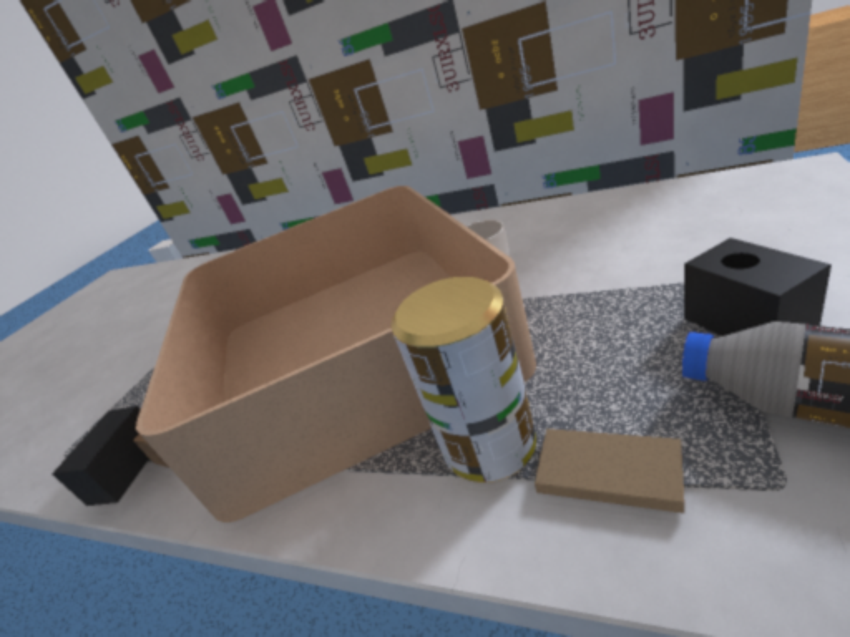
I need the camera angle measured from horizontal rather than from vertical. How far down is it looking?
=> approx. 31 deg
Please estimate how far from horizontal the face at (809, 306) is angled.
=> approx. 90 deg
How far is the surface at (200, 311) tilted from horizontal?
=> approx. 90 deg
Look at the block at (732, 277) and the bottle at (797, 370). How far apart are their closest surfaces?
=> approx. 1.2 centimeters
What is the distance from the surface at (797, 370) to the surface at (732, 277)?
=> approx. 8.9 centimeters
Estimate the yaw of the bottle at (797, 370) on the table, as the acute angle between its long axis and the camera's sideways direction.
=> approx. 35 deg
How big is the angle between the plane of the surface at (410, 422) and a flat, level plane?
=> approx. 90 deg
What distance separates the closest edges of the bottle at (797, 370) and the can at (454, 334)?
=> approx. 9.9 centimeters
